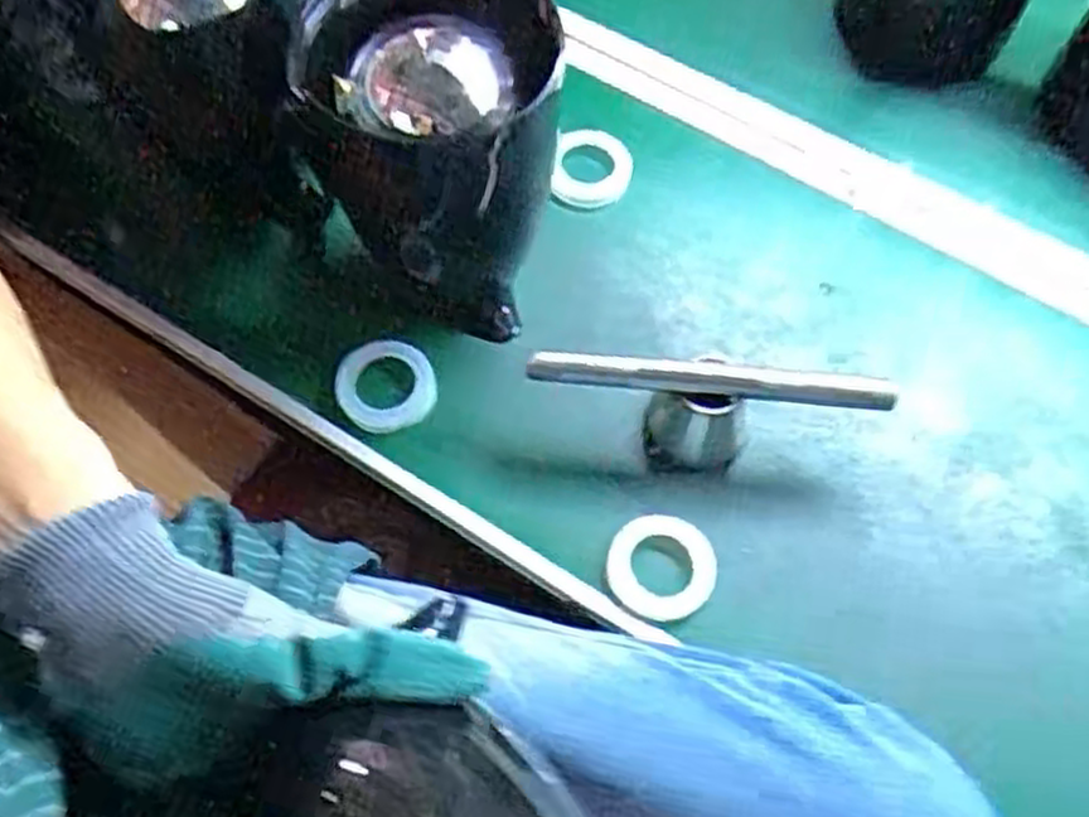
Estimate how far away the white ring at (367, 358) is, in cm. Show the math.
Opposite edges: (333, 387), (438, 387)
Physical size ≈ 6.3 cm
Size in pixels = 438 - 333 = 105 px
Focal length ≈ 960 px
Distance from the camera = focal length · physical size / size in pixels = 960 · 6.3 / 105 = 57.6 cm
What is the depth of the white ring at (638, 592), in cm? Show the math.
Opposite edges: (604, 569), (717, 569)
Physical size ≈ 6.3 cm
Size in pixels = 717 - 604 = 113 px
Distance from the camera = focal length · physical size / size in pixels = 960 · 6.3 / 113 = 53.5 cm
